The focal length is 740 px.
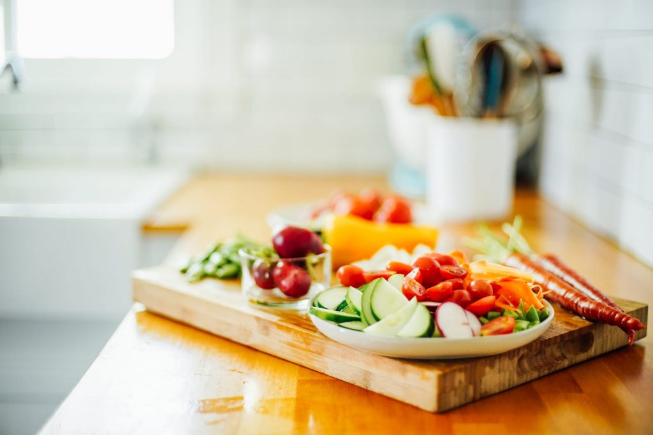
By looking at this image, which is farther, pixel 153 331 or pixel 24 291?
pixel 24 291

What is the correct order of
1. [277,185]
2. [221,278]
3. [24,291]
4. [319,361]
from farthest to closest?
[277,185] > [24,291] > [221,278] > [319,361]

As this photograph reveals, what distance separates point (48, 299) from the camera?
184cm

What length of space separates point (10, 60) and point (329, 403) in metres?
1.28

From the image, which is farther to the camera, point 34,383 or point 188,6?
point 188,6

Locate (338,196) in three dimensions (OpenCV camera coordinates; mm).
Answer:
(26, -44, 1540)

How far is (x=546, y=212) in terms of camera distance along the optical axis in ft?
6.28

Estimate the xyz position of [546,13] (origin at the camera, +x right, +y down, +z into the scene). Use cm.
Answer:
(62, -58, 210)

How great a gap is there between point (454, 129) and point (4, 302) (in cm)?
119

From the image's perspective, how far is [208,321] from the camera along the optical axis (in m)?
1.07

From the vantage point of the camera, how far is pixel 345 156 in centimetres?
250

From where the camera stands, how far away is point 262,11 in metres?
2.41

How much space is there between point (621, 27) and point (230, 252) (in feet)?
3.06

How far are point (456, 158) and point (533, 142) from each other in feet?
1.78

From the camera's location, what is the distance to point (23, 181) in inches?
88.7

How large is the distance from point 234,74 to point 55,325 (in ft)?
3.32

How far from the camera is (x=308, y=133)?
2477mm

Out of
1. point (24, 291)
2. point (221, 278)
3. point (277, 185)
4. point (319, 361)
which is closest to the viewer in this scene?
point (319, 361)

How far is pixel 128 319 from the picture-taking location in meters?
1.14

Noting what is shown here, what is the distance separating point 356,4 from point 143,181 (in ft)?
2.93

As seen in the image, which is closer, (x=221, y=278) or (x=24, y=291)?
(x=221, y=278)

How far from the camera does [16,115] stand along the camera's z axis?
238 cm

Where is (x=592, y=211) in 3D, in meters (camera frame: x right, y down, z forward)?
(0.62, -0.01, 1.71)
